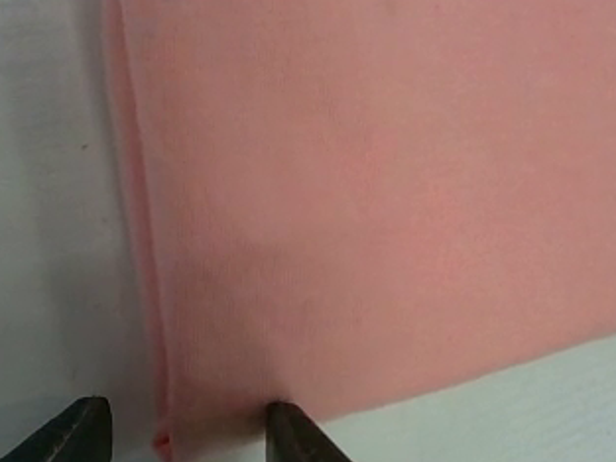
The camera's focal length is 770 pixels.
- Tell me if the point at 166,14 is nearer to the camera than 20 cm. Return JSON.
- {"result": true}
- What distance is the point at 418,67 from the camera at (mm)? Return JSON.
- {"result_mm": 170}
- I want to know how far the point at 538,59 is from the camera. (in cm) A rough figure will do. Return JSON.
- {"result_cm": 19}
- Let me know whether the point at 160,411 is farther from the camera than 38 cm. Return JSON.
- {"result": false}
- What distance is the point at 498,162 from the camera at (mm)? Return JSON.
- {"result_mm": 186}
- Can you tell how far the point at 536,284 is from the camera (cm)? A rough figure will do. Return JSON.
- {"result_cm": 20}
